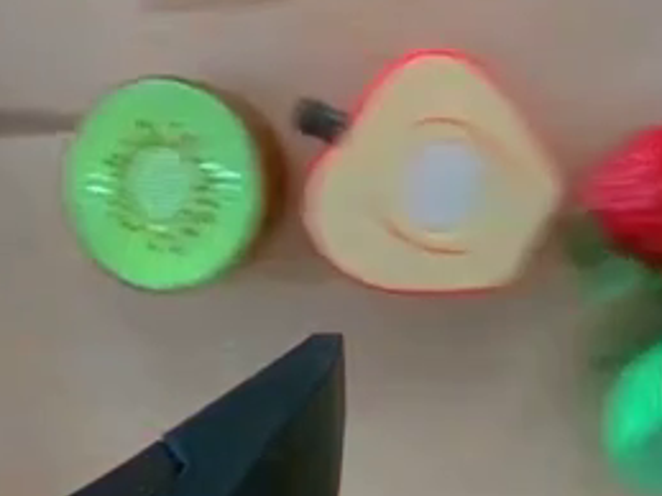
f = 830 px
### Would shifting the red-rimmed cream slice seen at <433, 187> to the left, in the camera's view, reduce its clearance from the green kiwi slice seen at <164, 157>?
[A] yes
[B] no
[A] yes

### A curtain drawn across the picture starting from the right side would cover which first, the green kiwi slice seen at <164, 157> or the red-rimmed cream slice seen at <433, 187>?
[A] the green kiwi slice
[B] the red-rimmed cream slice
[B] the red-rimmed cream slice

